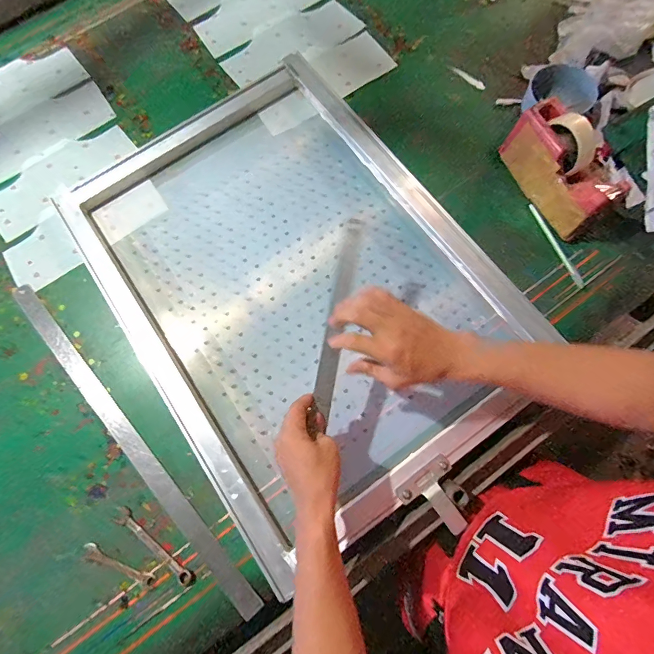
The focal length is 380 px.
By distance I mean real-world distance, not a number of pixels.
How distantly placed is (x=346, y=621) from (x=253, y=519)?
0.639ft

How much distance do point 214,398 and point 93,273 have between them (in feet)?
0.960

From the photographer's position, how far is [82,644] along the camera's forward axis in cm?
51.3

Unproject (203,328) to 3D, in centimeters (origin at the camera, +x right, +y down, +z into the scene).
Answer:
(-20.1, 0.2, 62.2)

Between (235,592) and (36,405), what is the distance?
1.367 ft

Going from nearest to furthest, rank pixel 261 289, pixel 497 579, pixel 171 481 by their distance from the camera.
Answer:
pixel 497 579 < pixel 171 481 < pixel 261 289

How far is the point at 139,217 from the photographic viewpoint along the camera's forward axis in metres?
0.681

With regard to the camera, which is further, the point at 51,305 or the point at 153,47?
the point at 153,47

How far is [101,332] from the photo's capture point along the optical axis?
0.631 meters

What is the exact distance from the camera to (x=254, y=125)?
2.336 feet

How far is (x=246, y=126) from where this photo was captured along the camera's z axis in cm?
71.2

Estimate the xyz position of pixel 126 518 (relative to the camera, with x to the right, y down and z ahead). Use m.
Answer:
(-0.288, 0.274, 0.548)

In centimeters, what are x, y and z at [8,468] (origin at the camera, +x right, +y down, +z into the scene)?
(-48.0, 21.4, 57.6)

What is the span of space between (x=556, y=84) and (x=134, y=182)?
774mm

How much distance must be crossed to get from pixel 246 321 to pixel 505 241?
0.479 m

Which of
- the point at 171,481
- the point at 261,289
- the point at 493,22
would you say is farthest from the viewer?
the point at 493,22

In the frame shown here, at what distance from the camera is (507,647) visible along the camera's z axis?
0.288m

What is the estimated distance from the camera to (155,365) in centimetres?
58.8

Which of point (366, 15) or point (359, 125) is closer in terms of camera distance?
point (359, 125)

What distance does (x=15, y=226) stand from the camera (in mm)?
682

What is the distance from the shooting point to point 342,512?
1.731ft

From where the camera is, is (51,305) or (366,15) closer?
(51,305)

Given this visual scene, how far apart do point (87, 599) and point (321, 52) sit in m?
0.993
